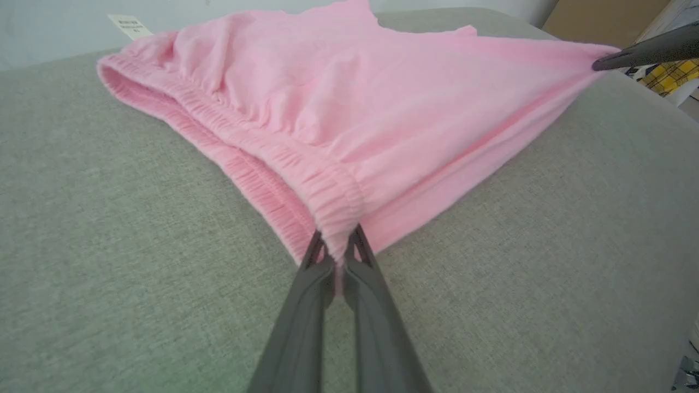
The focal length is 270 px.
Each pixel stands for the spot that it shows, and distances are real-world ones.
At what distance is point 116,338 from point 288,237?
79mm

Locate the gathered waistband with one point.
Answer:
[327,191]

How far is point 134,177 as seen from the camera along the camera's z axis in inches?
5.69

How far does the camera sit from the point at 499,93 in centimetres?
21.3

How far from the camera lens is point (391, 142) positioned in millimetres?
170

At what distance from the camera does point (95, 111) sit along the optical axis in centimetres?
17.3

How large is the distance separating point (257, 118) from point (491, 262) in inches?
6.60

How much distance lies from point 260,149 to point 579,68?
313 mm

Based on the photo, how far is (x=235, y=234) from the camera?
13.5 centimetres

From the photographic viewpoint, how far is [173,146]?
16.3 cm

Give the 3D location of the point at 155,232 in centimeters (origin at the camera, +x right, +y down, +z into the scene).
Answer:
(-9.4, 1.1, 12.8)

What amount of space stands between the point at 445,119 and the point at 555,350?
0.15 m

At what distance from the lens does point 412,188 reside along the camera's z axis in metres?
0.16

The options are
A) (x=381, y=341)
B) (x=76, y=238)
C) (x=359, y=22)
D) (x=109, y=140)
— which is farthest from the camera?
(x=359, y=22)

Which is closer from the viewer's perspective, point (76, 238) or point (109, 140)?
point (76, 238)

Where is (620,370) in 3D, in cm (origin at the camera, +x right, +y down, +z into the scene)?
(14.1, 8.4, 12.9)

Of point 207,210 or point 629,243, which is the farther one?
point 629,243

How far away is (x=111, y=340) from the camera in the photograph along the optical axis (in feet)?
0.33
